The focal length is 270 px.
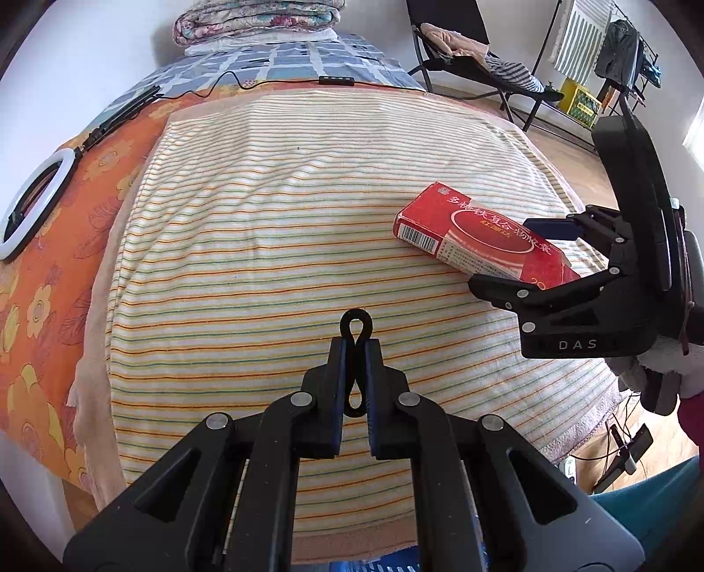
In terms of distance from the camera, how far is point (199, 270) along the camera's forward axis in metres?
0.17

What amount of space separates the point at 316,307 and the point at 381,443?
11.5 centimetres

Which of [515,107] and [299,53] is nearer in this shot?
[299,53]

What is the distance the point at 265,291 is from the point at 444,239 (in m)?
0.13

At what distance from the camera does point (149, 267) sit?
16.9 centimetres

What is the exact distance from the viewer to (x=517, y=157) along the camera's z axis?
1.113ft

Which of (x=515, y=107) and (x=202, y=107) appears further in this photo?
(x=515, y=107)

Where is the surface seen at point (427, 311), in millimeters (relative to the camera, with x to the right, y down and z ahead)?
(51, 23, 182)

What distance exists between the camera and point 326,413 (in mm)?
76

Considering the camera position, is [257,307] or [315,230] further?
[315,230]

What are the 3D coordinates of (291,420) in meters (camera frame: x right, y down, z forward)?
(-0.018, 0.041, 0.069)

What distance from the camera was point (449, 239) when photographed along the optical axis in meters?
0.18

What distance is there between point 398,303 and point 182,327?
0.483 ft

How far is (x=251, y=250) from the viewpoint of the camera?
189 millimetres

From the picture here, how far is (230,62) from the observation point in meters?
0.60

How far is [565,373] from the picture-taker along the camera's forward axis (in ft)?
0.56

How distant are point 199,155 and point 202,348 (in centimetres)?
22.0
